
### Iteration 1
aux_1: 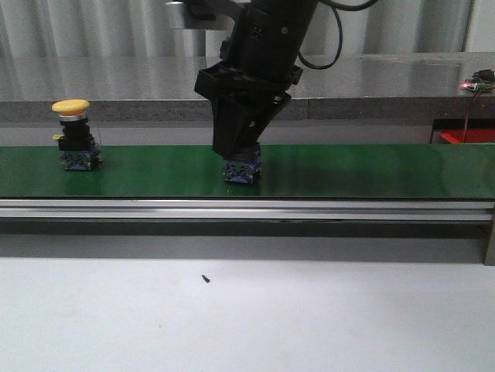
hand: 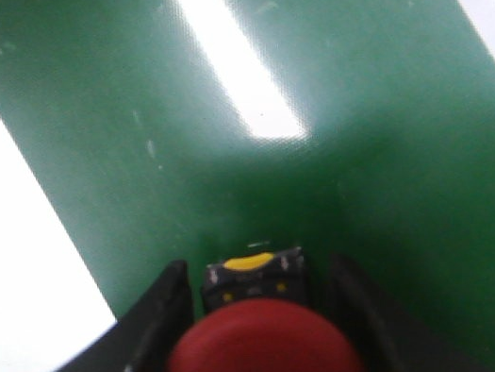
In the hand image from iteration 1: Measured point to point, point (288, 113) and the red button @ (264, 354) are 8.8 centimeters apart.
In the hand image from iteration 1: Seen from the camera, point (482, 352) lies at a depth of 14.8 centimeters.

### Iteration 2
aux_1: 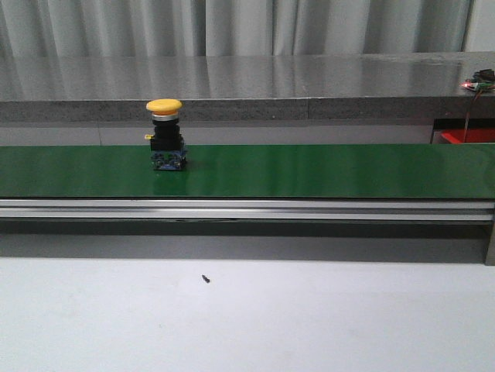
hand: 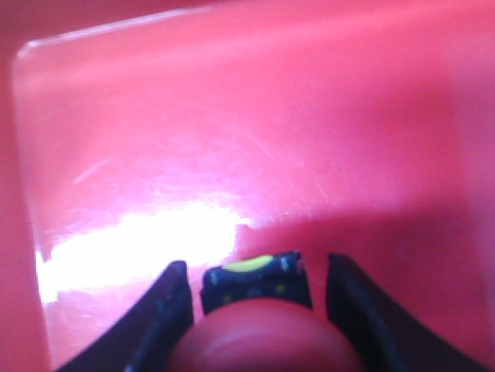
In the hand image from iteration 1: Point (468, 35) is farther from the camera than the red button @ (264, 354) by 6.1 centimeters.

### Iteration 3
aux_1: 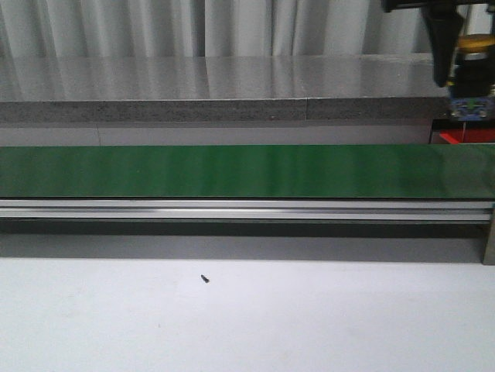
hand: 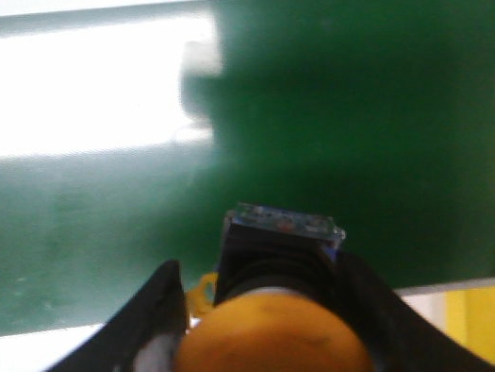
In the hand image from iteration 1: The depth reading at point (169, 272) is 10.5 centimeters.
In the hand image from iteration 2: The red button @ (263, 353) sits 8.5 centimeters from the camera.
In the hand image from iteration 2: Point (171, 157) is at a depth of 18.5 centimeters.
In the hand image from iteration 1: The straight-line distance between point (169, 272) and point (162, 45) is 8.3 centimeters.
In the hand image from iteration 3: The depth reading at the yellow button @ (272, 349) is 7.8 centimeters.
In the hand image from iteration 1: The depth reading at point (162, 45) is 15.5 centimeters.
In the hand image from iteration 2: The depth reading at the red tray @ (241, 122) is 18.2 centimeters.
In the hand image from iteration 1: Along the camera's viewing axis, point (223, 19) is 15.2 centimeters out.
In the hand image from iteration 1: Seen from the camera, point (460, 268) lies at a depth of 14.7 centimeters.
